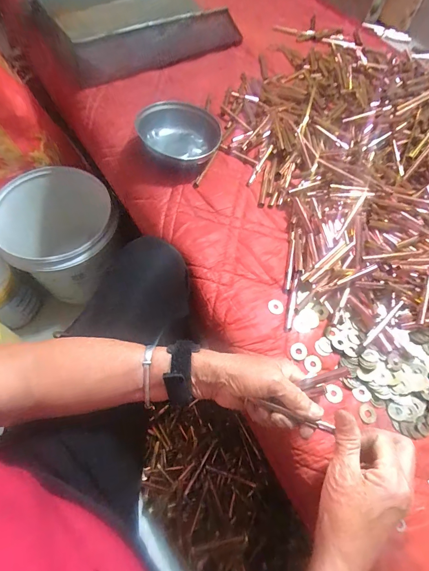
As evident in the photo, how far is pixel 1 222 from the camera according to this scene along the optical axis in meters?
0.88

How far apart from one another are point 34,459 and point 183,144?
526 millimetres

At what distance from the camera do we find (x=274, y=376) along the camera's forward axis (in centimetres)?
32.0

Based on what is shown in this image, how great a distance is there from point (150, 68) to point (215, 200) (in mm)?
404

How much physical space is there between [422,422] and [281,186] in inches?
15.62

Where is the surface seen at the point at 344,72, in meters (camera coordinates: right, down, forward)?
(0.272, -0.447, 0.665)

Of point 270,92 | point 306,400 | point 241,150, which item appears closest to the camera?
point 306,400

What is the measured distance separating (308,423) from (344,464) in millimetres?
48

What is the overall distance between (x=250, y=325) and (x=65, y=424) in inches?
9.93

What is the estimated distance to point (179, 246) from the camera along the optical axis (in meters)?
0.48

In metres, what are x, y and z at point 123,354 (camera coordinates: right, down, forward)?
(-0.097, 0.075, 0.341)

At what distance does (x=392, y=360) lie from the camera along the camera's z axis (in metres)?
0.41

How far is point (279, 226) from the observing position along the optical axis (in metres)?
0.52

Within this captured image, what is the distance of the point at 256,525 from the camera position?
607 mm

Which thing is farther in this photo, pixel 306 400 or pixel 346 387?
pixel 346 387

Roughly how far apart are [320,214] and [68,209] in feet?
2.38

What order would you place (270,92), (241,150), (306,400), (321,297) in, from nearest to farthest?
(306,400) < (321,297) < (241,150) < (270,92)

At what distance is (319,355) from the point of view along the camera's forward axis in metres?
0.42

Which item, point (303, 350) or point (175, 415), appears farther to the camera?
point (175, 415)

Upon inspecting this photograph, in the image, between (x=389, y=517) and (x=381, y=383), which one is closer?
(x=389, y=517)

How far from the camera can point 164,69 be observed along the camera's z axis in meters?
0.71

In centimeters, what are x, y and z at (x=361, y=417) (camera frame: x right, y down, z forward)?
(18.0, 16.2, 38.9)

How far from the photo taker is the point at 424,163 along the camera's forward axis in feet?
1.79
